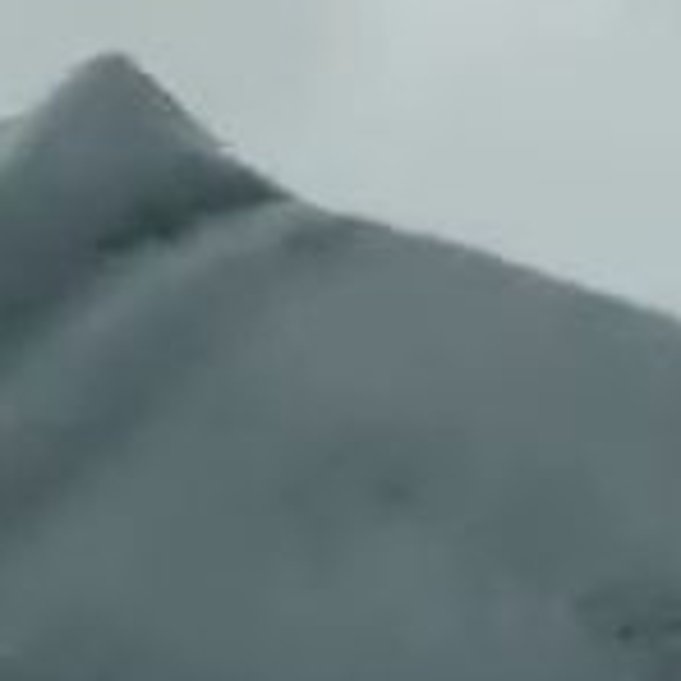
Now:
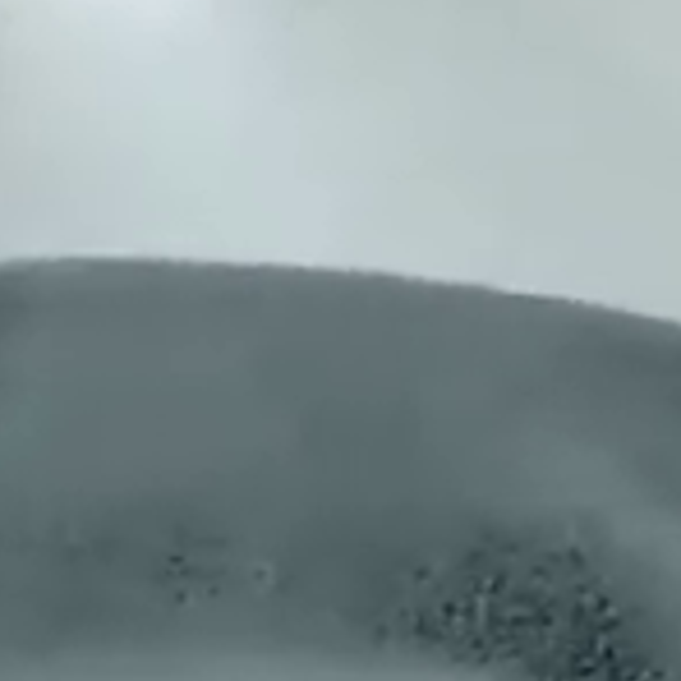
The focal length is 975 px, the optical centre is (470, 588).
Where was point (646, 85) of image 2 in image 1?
[654, 81]
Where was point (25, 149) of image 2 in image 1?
hidden
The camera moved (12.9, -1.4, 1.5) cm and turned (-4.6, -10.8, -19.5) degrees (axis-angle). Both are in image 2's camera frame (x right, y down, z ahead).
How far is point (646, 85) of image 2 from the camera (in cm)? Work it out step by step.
Same point in image 1: (654, 81)
Lens distortion: too large to triangulate
Depth by eye ≈ 25.8 cm
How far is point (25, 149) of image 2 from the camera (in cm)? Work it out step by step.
Same point in image 1: hidden, so can't triangulate
Depth by eye ≈ 23.4 cm
